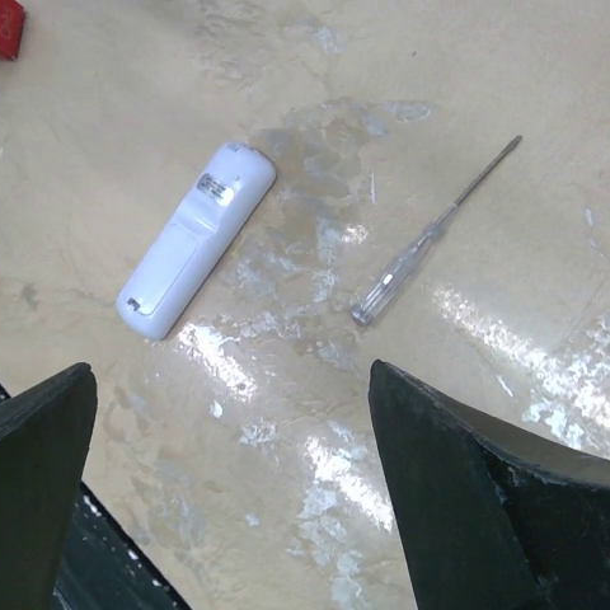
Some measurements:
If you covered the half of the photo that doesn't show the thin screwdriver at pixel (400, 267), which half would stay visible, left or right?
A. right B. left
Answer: A
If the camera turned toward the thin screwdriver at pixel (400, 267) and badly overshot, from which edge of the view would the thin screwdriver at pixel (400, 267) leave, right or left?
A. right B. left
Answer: B
